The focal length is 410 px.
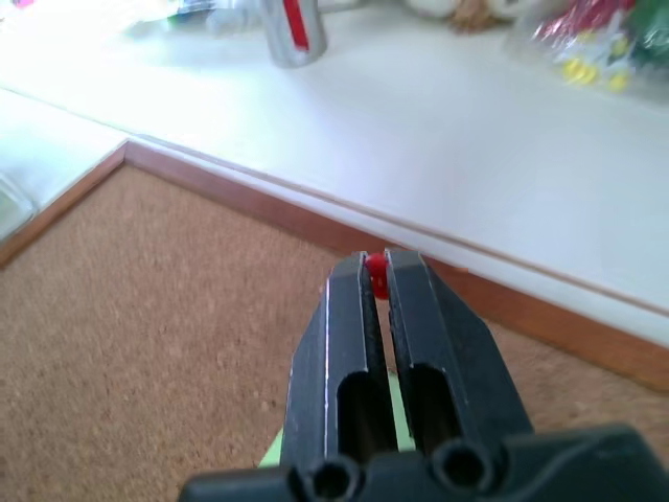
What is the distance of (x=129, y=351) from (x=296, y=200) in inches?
4.40

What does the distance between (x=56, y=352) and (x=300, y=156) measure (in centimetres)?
16.3

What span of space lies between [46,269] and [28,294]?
0.053 ft

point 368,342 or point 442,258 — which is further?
point 442,258

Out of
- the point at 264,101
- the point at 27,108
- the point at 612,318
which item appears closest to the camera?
the point at 612,318

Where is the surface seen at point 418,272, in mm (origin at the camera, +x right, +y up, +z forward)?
(18, -4, 83)

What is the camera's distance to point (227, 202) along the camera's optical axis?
0.244 m

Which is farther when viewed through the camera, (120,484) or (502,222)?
(502,222)

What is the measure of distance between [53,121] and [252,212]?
0.201 m

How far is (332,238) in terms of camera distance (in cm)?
21.6

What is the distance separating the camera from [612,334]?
0.166 m

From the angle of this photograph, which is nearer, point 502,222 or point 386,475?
point 386,475

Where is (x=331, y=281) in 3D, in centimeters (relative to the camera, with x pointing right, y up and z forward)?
(0.0, -0.7, 9.0)

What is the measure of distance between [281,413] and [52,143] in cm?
26.2

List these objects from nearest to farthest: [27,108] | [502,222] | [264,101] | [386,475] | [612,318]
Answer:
[386,475]
[612,318]
[502,222]
[264,101]
[27,108]

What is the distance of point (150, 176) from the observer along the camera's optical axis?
0.266 m

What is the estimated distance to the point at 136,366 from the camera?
0.192 meters

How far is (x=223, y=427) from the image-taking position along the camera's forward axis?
171 millimetres

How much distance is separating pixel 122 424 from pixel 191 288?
0.069m

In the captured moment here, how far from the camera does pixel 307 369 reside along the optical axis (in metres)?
0.068

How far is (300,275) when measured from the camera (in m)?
0.209

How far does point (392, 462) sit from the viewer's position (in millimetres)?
51

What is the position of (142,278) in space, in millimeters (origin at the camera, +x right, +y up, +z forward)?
(-101, -15, 221)
